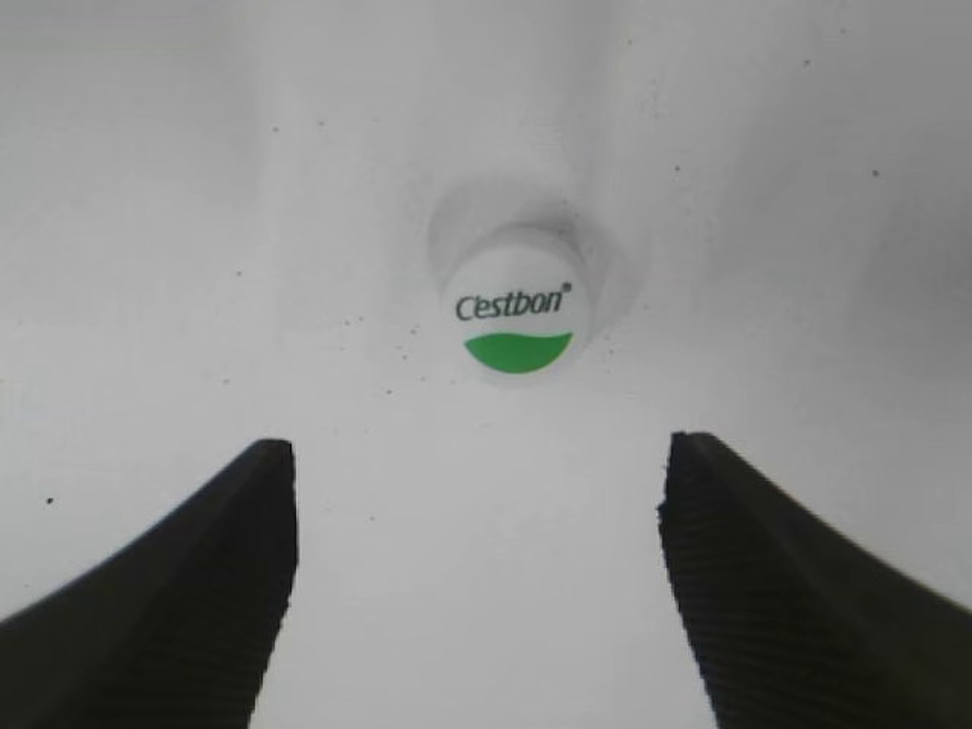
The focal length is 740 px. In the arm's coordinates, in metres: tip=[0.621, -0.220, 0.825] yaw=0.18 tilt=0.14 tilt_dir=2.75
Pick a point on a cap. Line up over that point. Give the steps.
Cap: pixel (517, 309)
Going straight down, the gripper lands at: (497, 412)
Error right in the picture ≈ 0.005 m
Error up in the picture ≈ 0.026 m
Picture right, in the arm's axes = (cos(yaw), sin(yaw)) = (cos(0.18), sin(0.18)) = (0.984, 0.179)
Picture up, in the arm's axes = (-sin(yaw), cos(yaw)) = (-0.179, 0.984)
Move = error right × picture right + error up × picture up = 0.005 × (0.984, 0.179) + 0.026 × (-0.179, 0.984) = (0.000, 0.026) m
New position = tip + move = (0.621, -0.220) + (0.000, 0.026) = (0.621, -0.194) m
Distance to move = √(0.000² + 0.026²) = 0.026 m
Already lined up (within 0.02 m)? 0.026 ≥ 0.02, so no
